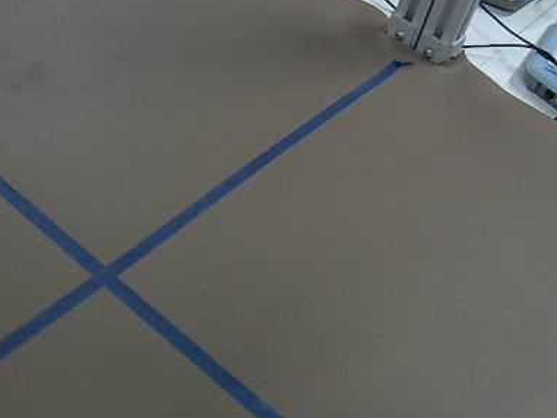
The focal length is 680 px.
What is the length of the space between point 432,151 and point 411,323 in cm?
17.3

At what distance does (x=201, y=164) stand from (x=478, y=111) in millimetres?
260

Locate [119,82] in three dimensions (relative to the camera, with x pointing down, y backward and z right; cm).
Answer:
(-9.8, -53.1, -12.4)

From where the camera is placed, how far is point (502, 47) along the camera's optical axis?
0.879 metres

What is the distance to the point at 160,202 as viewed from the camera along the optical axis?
455mm

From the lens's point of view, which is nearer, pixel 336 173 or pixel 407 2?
pixel 336 173

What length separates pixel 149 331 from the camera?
1.271ft

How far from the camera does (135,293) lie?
1.323ft

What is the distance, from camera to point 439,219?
0.491 metres

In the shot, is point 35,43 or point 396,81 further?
point 396,81

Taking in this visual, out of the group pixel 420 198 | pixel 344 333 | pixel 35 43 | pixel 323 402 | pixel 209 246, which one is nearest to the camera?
pixel 323 402

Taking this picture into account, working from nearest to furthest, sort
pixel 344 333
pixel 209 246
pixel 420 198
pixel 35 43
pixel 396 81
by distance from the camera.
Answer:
pixel 344 333
pixel 209 246
pixel 420 198
pixel 35 43
pixel 396 81

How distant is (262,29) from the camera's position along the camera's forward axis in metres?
0.616

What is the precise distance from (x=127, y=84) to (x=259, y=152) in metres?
0.120

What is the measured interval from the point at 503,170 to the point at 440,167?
0.055 metres

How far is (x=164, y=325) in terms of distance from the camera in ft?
1.286

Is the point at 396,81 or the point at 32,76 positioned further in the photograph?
the point at 396,81

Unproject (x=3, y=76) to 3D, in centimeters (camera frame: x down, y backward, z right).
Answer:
(-9.9, -51.2, -20.5)

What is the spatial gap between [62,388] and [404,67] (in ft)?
1.352

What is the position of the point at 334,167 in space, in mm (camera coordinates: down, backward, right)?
(-31, -510, 42)

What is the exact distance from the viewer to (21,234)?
0.417 metres

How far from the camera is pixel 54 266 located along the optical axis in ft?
1.330

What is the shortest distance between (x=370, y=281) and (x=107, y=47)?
0.293 metres
